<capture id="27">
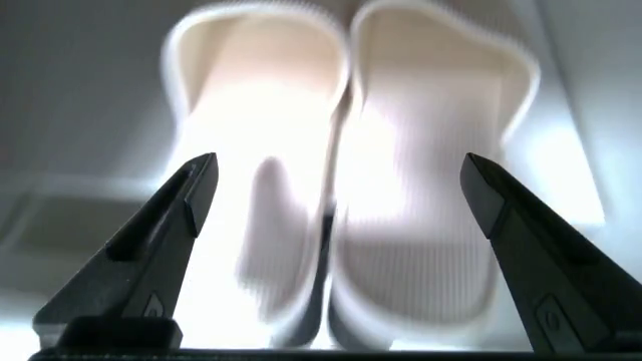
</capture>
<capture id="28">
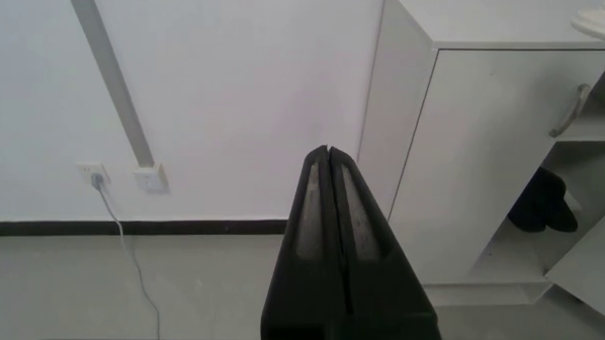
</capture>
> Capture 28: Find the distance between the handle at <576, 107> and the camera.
45.4 cm.
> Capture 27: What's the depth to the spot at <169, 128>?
21.8 cm.
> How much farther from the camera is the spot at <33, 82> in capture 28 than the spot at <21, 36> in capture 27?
45.2 cm.
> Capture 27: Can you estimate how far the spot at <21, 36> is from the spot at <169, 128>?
15.1 cm.
